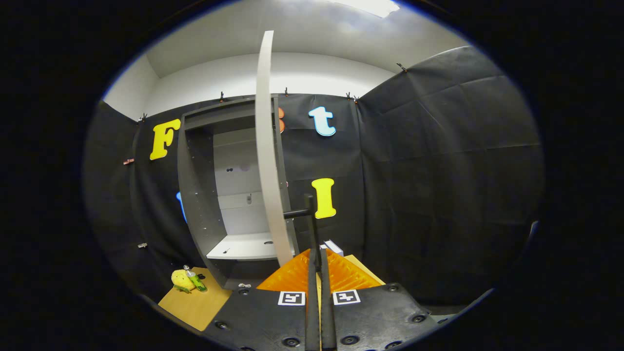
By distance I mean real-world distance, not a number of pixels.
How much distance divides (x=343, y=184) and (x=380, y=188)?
27.3 centimetres

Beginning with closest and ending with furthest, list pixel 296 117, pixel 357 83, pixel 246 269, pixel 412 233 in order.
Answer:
1. pixel 246 269
2. pixel 412 233
3. pixel 296 117
4. pixel 357 83

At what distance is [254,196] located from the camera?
2.386ft

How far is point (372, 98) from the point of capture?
1038 mm

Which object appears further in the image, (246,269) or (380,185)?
(380,185)

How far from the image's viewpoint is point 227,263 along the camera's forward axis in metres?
0.588

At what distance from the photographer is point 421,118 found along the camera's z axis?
68.1 centimetres

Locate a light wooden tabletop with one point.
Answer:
(197,304)

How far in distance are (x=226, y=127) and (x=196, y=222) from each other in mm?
459

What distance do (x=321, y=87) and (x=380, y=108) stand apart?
0.586 meters

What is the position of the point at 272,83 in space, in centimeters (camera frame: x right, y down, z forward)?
(-36.0, -93.9, 104.8)

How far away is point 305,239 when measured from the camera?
1107 mm

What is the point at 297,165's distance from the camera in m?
1.067

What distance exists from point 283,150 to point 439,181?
96.8cm

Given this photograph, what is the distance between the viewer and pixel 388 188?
1019 millimetres

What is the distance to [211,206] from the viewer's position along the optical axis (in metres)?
0.607

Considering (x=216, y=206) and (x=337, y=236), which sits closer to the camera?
(x=216, y=206)

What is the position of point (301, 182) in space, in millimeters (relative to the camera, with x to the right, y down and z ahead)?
(-100, 1, 1078)
